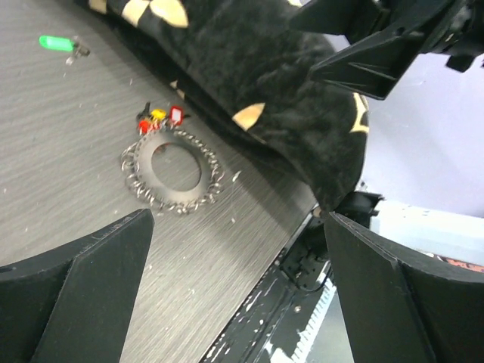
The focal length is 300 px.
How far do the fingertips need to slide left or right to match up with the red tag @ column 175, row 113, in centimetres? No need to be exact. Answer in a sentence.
The left/right displacement of the red tag @ column 175, row 113 relative to the tool tip is 12 cm to the left.
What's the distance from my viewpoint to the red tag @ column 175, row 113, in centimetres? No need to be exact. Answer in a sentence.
The estimated depth of the red tag @ column 175, row 113 from the camera is 53 cm.
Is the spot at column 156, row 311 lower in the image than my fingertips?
Yes.
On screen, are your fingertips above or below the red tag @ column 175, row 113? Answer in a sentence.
In the frame, the fingertips are below the red tag @ column 175, row 113.
